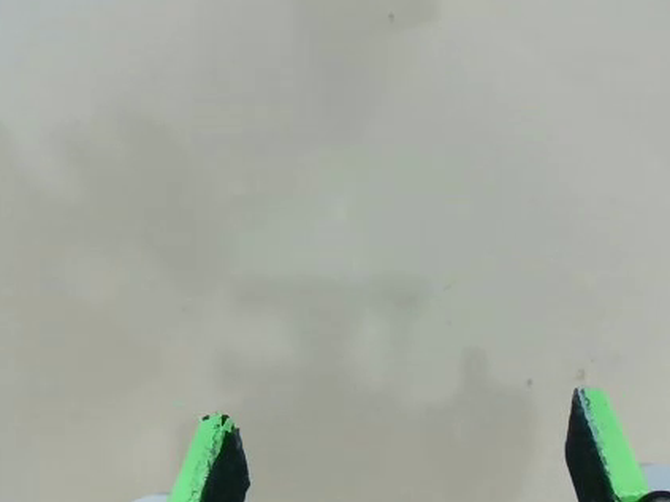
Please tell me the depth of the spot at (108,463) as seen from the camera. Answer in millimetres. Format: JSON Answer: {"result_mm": 231}
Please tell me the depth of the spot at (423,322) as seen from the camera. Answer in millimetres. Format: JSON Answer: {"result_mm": 247}
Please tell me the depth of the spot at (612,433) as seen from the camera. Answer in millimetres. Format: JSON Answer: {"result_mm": 104}
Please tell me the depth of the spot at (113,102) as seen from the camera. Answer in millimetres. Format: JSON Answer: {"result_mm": 256}
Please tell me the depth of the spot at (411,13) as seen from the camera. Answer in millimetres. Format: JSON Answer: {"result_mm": 269}
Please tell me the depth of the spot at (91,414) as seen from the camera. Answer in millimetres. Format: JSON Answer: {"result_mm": 234}
